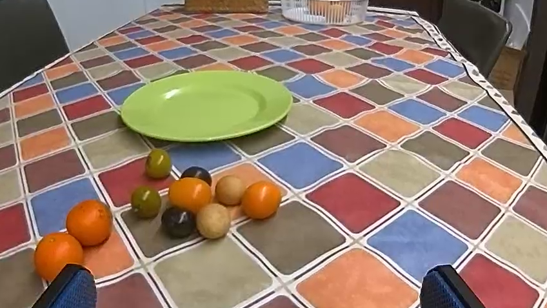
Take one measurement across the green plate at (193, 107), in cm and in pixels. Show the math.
Physical size ~ 22.1 cm
Edge pixels: (120, 112), (291, 99)
Size in pixels = sqrt((291 - 120)**2 + (112 - 99)**2) = 171 px
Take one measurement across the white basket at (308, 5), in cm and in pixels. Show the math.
Physical size ~ 23.6 cm
Edge pixels: (280, 2), (367, 8)
Size in pixels = sqrt((367 - 280)**2 + (8 - 2)**2) = 87 px
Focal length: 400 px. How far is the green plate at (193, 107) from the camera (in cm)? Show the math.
Depth = focal length * physical size / size in pixels = 400 * 22.1 / 171 = 51.7 cm
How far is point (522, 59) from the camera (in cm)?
177.5
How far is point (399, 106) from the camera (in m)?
0.55
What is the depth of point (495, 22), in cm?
71.6
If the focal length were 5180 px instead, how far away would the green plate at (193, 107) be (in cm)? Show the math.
Depth = focal length * physical size / size in pixels = 5180 * 22.1 / 171 = 669.5 cm
